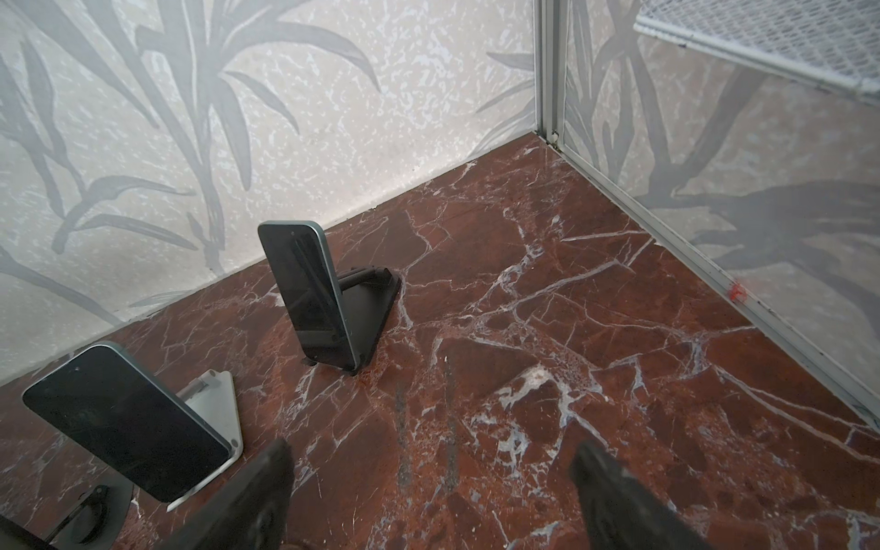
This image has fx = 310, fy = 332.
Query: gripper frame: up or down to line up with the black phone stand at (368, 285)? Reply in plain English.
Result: For pointing at the black phone stand at (368, 285), the required vertical shift in the tool frame is down.
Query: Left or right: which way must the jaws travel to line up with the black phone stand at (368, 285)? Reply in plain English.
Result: Relative to the end effector, the black phone stand at (368, 285) falls on the left.
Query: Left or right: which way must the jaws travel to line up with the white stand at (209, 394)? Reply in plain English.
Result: Relative to the end effector, the white stand at (209, 394) falls on the left.
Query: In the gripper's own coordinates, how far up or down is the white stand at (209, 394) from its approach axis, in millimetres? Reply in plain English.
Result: The TCP, moving up or down in the gripper's frame to center on the white stand at (209, 394), needs to go 192 millimetres down.
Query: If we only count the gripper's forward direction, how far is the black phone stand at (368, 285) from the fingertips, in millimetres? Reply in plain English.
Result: The approach-axis offset between the TCP and the black phone stand at (368, 285) is 285 millimetres.
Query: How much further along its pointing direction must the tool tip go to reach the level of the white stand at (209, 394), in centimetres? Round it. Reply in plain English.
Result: The fingertips would draw even with the white stand at (209, 394) after a forward move of 21 centimetres.
